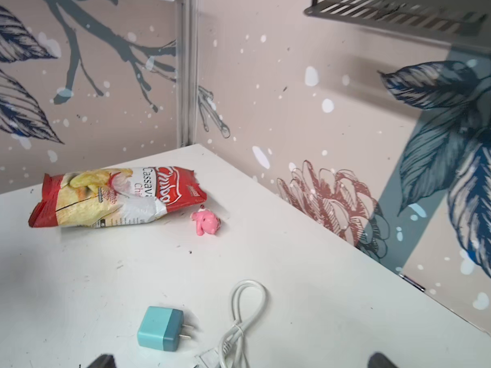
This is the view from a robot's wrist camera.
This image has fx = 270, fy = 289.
Q1. Let's figure out how wide the teal plug is.
1: 2.4 cm
2: 18.9 cm
3: 9.5 cm
4: 4.7 cm
A1. 4

Q2. Let me know the depth of the pink toy.
1: 5.9 cm
2: 24.0 cm
3: 11.9 cm
4: 48.4 cm
A2. 4

